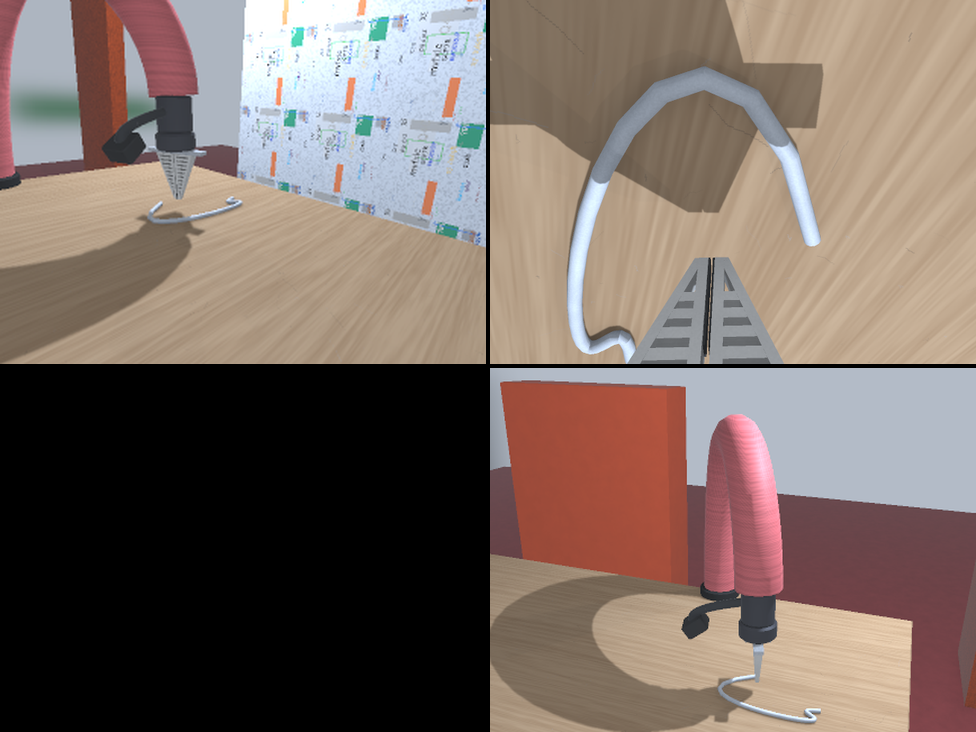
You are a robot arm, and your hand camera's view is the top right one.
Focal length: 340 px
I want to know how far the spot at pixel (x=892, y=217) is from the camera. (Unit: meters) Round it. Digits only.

0.13

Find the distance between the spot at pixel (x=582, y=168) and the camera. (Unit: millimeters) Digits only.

124

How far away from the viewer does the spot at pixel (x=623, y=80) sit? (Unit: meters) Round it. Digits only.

0.11

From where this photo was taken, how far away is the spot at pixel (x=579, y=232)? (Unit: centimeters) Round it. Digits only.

13

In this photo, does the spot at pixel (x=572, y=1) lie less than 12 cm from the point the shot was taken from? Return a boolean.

true

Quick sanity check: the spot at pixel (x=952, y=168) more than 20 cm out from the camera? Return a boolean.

false

